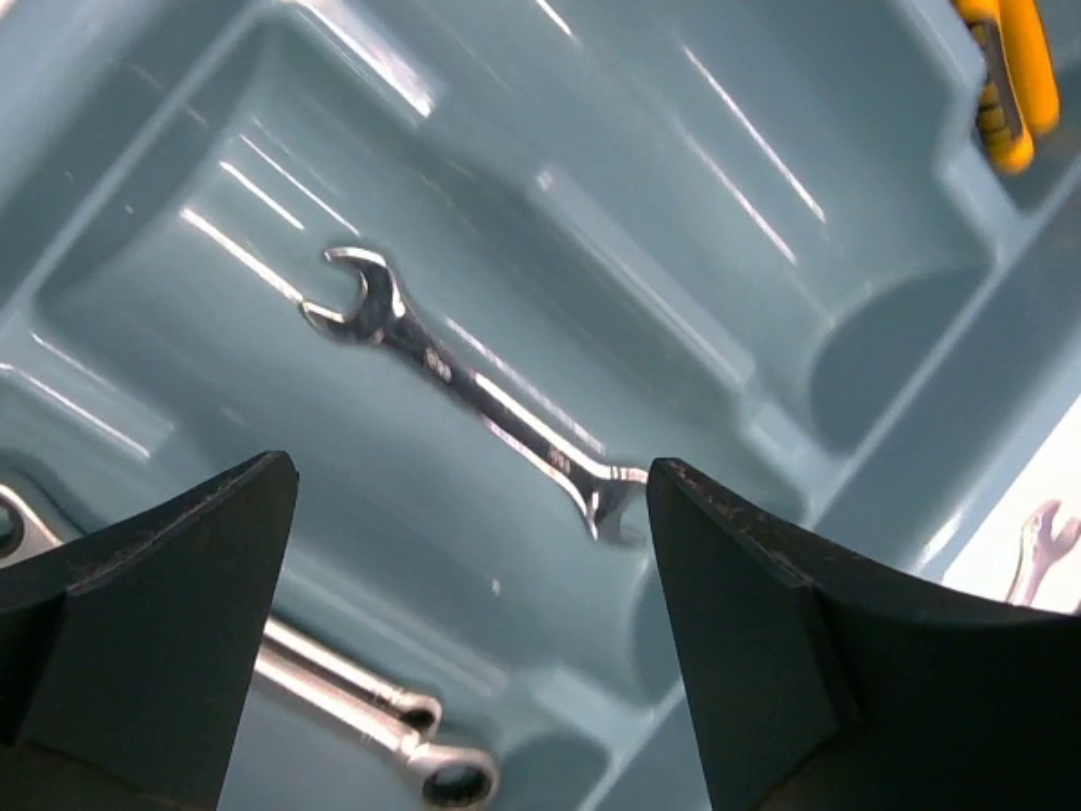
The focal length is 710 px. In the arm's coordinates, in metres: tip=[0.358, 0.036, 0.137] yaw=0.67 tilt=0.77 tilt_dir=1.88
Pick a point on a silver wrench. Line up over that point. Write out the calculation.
Silver wrench: at (382, 319)
Spot straight below the gripper: (383, 386)
Error right in the image ≈ 0.000 m
Error up in the image ≈ 0.024 m
Image right, in the arm's axes = (cos(yaw), sin(yaw)) = (cos(0.67), sin(0.67)) = (0.784, 0.621)
Image up, in the arm's axes = (-sin(yaw), cos(yaw)) = (-0.621, 0.784)
Move = error right × image right + error up × image up = 0.000 × (0.784, 0.621) + 0.024 × (-0.621, 0.784) = (-0.015, 0.019) m
New position = tip + move = (0.358, 0.036) + (-0.015, 0.019) = (0.343, 0.055) m
Length of the move = √((-0.015)² + 0.019²) = 0.024 m
Lined up already (within 0.02 m)? 0.024 ≥ 0.02, so no
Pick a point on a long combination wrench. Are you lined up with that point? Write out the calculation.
Long combination wrench: at (393, 719)
Spot straight below the gripper: (383, 386)
Error right in the image ≈ 0.000 m
Error up in the image ≈ -0.132 m
Image right, in the arm's axes = (cos(yaw), sin(yaw)) = (cos(0.67), sin(0.67)) = (0.784, 0.621)
Image up, in the arm's axes = (-sin(yaw), cos(yaw)) = (-0.621, 0.784)
Move = error right × image right + error up × image up = 0.000 × (0.784, 0.621) + (-0.132) × (-0.621, 0.784) = (0.082, -0.103) m
New position = tip + move = (0.358, 0.036) + (0.082, -0.103) = (0.440, -0.067) m
Length of the move = √(0.082² + (-0.103)²) = 0.132 m
Lined up (within 0.02 m)? 0.132 ≥ 0.02, so no
